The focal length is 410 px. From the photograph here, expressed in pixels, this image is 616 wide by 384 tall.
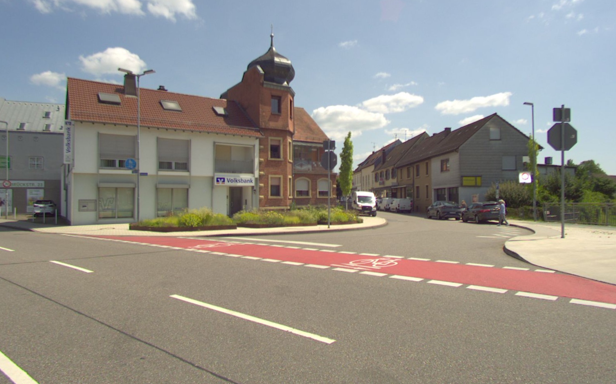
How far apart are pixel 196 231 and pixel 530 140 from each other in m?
28.1

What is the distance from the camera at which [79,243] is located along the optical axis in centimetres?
1483

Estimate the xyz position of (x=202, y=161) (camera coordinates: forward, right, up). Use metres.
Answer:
(27.59, -7.21, 2.01)

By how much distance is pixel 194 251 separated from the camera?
38.2 feet

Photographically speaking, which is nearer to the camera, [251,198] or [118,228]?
[118,228]

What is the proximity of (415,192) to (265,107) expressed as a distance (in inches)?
1163

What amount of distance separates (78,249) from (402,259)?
32.2 feet

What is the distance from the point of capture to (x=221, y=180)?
1111 inches

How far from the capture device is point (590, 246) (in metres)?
10.6

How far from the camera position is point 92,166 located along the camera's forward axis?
23.7 m

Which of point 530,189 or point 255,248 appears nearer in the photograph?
point 255,248

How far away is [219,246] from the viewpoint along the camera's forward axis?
12.8m

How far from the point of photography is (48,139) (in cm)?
4142

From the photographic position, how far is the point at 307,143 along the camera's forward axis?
117 ft

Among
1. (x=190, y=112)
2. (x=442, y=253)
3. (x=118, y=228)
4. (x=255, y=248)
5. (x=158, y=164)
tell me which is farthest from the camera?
(x=190, y=112)

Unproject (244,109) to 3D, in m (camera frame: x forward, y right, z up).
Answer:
(32.06, -5.04, 6.33)

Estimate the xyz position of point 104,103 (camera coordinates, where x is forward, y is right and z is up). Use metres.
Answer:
(25.61, -13.00, 5.51)

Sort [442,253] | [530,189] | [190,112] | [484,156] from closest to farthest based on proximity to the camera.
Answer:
[442,253], [190,112], [530,189], [484,156]

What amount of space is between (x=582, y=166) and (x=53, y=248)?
79.3 metres

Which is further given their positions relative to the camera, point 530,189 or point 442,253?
point 530,189

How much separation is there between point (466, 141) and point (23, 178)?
44.4m

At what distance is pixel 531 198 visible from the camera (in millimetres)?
36109

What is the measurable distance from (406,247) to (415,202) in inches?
1679
